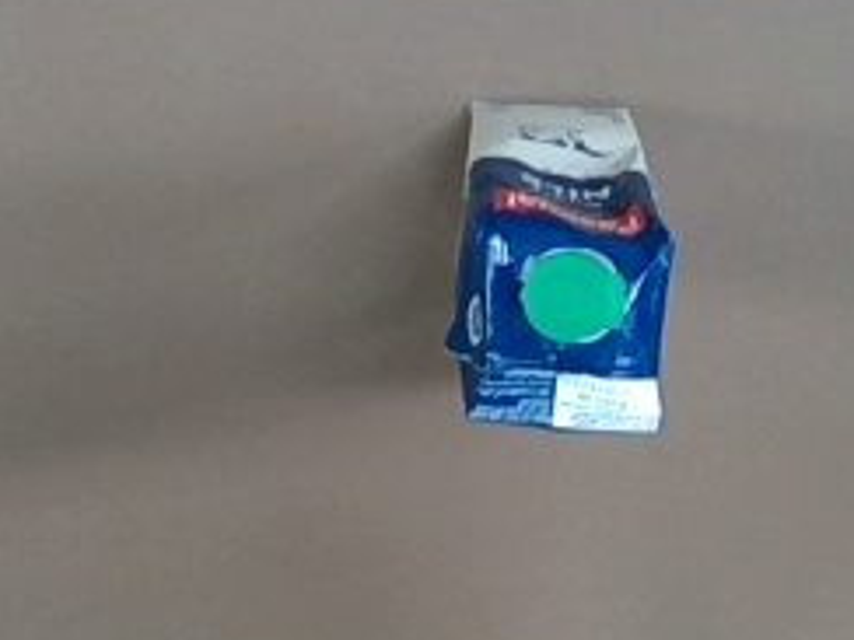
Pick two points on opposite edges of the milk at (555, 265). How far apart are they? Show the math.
True size ≈ 7.4 cm
Opposite edges: (459, 258), (668, 275)
Size in pixels = √((668 - 459)² + (275 - 258)²) = 210 px
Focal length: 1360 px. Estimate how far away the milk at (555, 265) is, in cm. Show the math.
Depth = focal length · true size / size in pixels = 1360 · 7.4 / 210 = 47.9 cm
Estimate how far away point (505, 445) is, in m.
0.70
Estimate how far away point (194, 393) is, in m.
0.70
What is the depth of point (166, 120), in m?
0.66
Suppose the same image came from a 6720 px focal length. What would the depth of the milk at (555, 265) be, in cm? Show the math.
Depth = focal length · true size / size in pixels = 6720 · 7.4 / 210 = 236.8 cm
